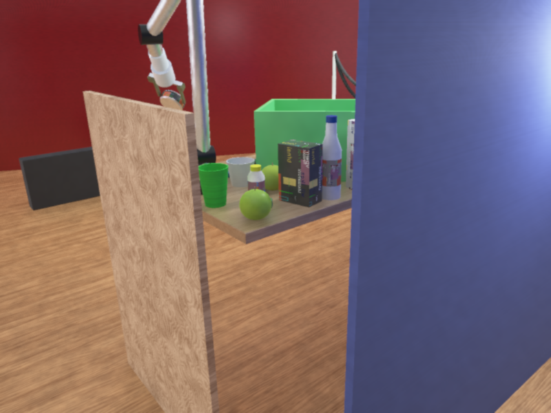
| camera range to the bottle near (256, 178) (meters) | 1.25 |
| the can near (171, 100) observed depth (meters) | 1.56 |
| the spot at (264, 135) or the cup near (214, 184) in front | cup near (214, 184) |
